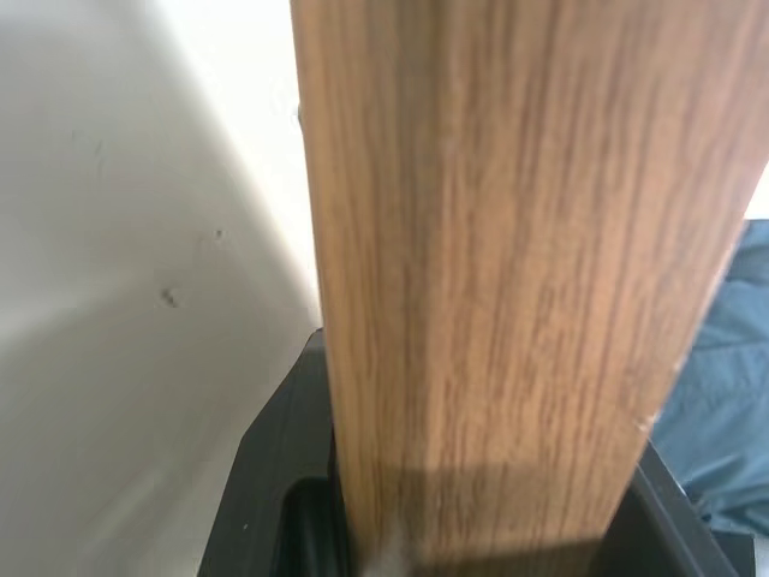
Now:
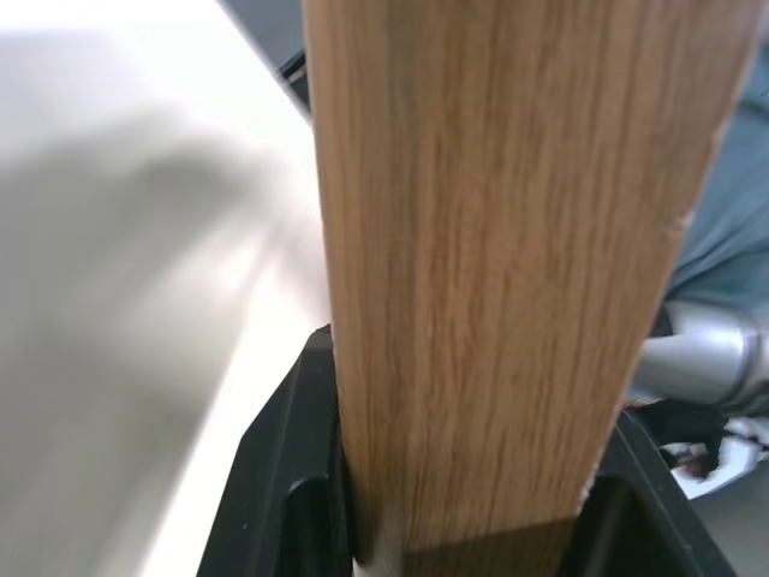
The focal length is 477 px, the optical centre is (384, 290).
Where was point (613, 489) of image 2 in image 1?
on the gripper
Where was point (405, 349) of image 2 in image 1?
moved
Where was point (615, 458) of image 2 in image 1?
on the gripper
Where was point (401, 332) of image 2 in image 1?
moved
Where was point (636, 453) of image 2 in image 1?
on the gripper
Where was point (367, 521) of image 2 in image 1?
on the gripper
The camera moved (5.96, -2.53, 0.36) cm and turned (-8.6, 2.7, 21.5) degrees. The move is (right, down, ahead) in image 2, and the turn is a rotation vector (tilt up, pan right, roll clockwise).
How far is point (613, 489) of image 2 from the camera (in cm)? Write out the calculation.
In image 1: it moves with the camera, so can't triangulate
Estimated depth ~ 6.1 cm
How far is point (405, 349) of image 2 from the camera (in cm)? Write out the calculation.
In image 1: it moved, so can't triangulate
Estimated depth ~ 5.4 cm
